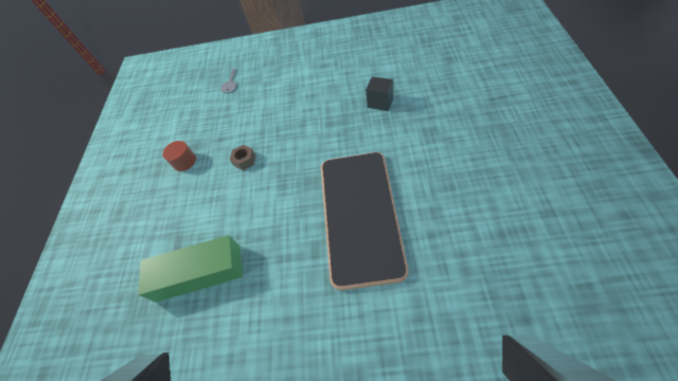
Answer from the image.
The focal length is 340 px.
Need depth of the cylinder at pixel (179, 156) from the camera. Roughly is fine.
Roughly 40 cm from the viewpoint.
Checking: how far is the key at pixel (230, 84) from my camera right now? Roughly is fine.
Looks like 49 cm.
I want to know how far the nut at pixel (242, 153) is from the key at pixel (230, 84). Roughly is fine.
My estimate is 14 cm.
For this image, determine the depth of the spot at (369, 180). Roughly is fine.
Roughly 36 cm.
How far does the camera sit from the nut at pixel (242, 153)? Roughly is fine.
42 cm or so.
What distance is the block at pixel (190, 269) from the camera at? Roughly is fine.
Estimated at 32 cm.
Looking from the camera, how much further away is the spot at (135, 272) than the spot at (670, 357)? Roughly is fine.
Roughly 10 cm farther from the camera.
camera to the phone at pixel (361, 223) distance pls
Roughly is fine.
34 cm.
